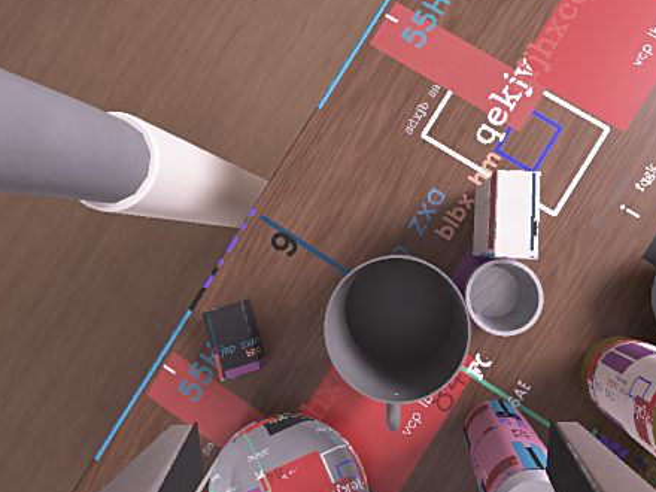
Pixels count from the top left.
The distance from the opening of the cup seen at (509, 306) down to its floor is 0.047 m.
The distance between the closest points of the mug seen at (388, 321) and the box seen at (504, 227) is 0.031 m.
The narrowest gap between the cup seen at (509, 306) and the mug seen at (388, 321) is 0.005 m.
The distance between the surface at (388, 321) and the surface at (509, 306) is 0.102 m.
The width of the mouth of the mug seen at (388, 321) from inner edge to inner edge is 0.093 m.
